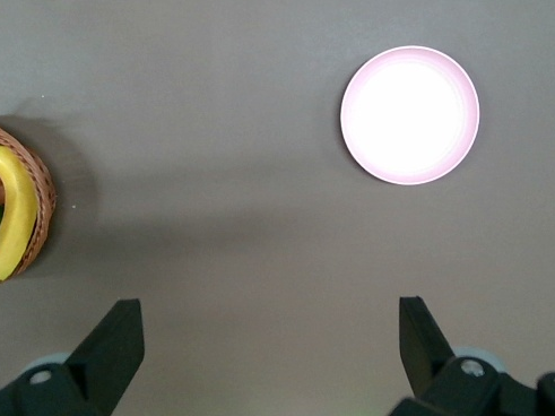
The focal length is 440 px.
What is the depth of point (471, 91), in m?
0.62
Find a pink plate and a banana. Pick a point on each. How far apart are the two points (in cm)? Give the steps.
Pink plate: pixel (408, 113), depth ≈ 63.5 cm
Banana: pixel (22, 201), depth ≈ 59.9 cm
Difference in the image plane ≈ 55.5 cm
Depth difference = 63.5 − 59.9 = 3.6 cm
Distance = √(difference in the image plane² + depth difference²) = √(55.5² + 3.6²) = 55.6 cm
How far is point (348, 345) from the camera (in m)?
0.69
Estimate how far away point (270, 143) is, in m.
0.65
